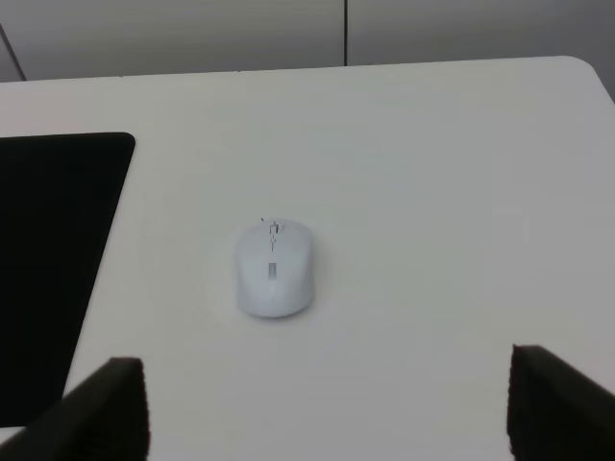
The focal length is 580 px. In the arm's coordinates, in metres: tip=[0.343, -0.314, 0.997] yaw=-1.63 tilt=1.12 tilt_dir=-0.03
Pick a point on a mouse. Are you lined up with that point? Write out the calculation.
Mouse: pixel (274, 268)
Where the gripper would land if it went straight down: below the image
Gap right in the image ≈ -0.031 m
Gap up in the image ≈ 0.210 m
Image right, in the arm's axes = (cos(yaw), sin(yaw)) = (cos(-1.63), sin(-1.63)) = (-0.059, -0.998)
Image up, in the arm's axes = (-sin(yaw), cos(yaw)) = (0.998, -0.059)
Move = gap right × image right + gap up × image up = -0.031 × (-0.059, -0.998) + 0.210 × (0.998, -0.059) = (0.211, 0.019) m
Goal = tip + move = (0.343, -0.314) + (0.211, 0.019) = (0.554, -0.295) m
Distance to move = √(0.211² + 0.019²) = 0.212 m
Lined up (within 0.02 m)? 0.212 ≥ 0.02, so no
